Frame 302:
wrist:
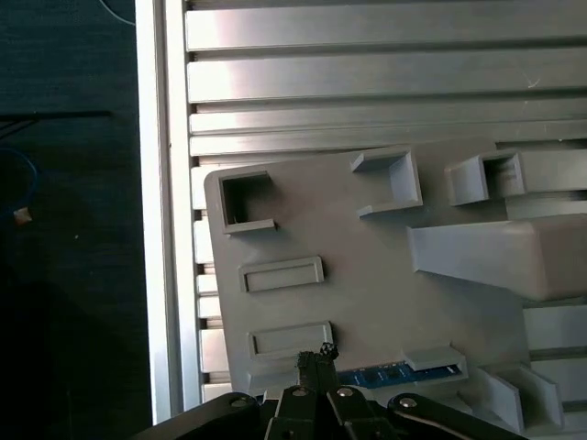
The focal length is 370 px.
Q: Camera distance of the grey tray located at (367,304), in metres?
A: 0.261
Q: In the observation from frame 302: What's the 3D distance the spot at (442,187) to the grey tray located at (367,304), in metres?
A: 0.101
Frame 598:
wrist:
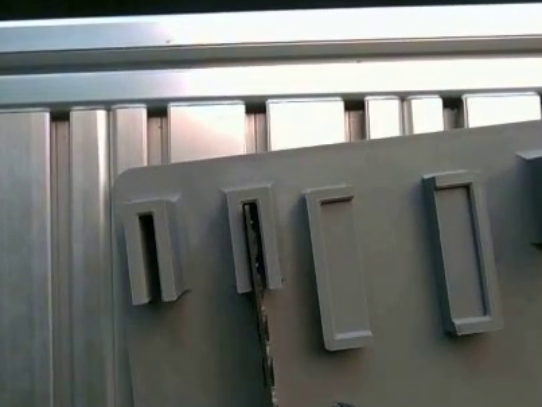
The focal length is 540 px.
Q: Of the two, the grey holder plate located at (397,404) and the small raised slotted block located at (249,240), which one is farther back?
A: grey holder plate
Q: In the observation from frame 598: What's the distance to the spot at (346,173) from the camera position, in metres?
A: 0.209
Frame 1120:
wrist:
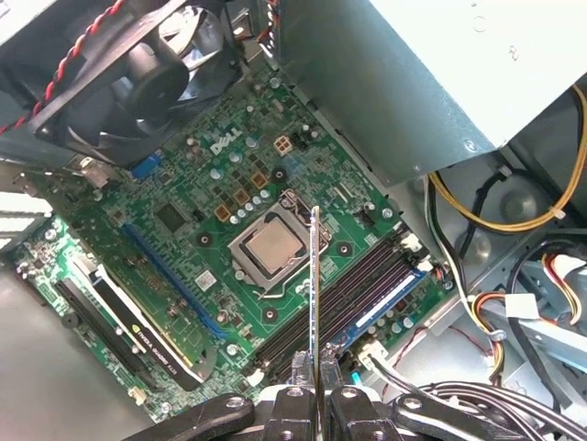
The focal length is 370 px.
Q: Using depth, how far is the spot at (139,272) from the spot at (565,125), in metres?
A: 0.289
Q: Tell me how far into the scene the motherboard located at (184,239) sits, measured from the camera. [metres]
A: 0.276
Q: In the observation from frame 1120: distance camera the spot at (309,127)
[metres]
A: 0.279
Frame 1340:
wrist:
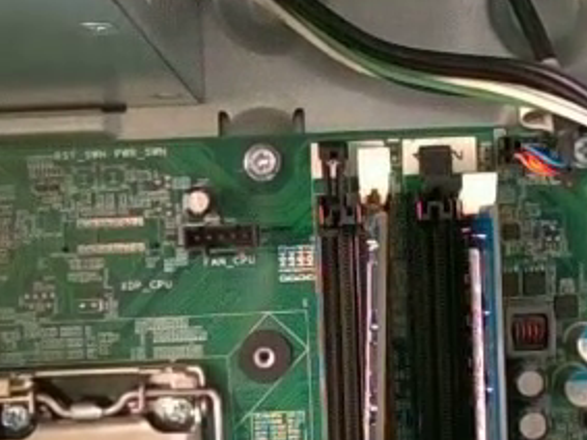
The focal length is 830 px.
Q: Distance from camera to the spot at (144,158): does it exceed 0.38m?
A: nope
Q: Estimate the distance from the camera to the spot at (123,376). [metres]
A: 0.183
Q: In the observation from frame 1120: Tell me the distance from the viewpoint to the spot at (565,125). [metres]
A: 0.230
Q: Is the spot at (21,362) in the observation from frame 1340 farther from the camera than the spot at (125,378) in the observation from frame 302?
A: nope
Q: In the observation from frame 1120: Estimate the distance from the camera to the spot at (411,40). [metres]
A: 0.138
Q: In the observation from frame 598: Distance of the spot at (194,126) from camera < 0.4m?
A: yep
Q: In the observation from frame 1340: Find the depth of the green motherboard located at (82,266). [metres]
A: 0.185
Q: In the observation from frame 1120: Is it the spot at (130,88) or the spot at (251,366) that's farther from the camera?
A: spot at (251,366)
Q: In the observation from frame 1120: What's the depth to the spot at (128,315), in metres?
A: 0.205
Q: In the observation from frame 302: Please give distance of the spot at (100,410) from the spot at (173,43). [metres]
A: 1.162
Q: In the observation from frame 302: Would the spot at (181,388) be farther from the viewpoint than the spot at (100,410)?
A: nope
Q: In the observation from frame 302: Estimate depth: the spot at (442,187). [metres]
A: 0.266
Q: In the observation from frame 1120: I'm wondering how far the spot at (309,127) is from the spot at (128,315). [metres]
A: 0.181
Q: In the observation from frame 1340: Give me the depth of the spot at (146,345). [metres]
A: 0.185
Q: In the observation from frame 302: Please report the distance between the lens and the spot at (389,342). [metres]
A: 0.261
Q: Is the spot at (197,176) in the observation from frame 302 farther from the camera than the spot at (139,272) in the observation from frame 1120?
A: yep
